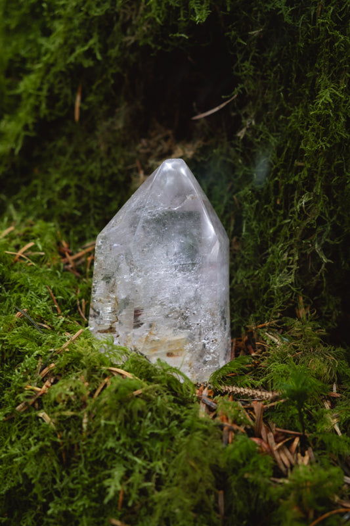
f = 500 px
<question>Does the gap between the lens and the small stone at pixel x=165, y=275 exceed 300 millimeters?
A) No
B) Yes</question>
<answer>A)</answer>
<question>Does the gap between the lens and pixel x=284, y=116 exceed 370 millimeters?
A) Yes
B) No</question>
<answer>B)</answer>
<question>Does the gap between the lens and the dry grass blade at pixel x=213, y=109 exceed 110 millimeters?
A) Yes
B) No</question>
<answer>A)</answer>
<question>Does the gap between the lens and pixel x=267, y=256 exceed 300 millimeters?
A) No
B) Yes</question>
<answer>A)</answer>
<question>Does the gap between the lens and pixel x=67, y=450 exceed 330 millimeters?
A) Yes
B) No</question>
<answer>B)</answer>
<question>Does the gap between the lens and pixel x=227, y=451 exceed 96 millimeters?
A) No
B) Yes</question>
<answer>B)</answer>
